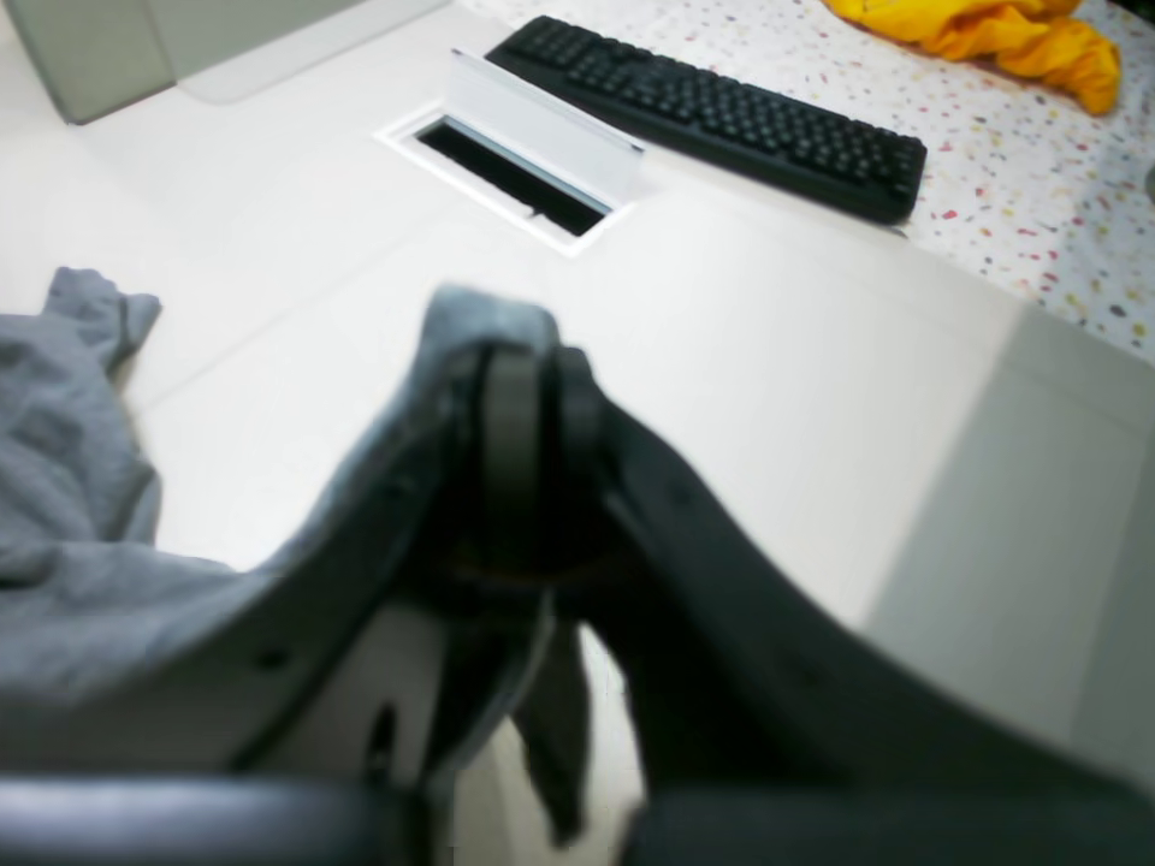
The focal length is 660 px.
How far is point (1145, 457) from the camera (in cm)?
46.9
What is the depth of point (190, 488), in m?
0.395
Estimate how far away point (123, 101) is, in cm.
58.2
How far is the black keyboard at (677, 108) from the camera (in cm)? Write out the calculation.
True size ≈ 42.3 cm
Edge pixels: (496, 48), (917, 187)
Apparent size = √((917 − 496)² + (187 − 48)²) = 443 px
Distance = focal length × true size / apparent size = 660 × 42.3 / 443 = 63.0 cm
